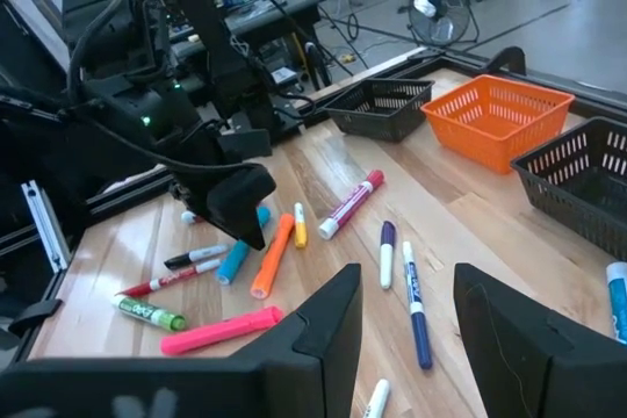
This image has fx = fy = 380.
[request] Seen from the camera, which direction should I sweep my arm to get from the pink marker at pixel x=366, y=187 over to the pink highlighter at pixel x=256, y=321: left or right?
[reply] Left
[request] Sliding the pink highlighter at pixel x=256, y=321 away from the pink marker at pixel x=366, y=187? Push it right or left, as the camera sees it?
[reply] Left
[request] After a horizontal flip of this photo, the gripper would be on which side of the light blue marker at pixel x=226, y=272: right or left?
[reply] Left
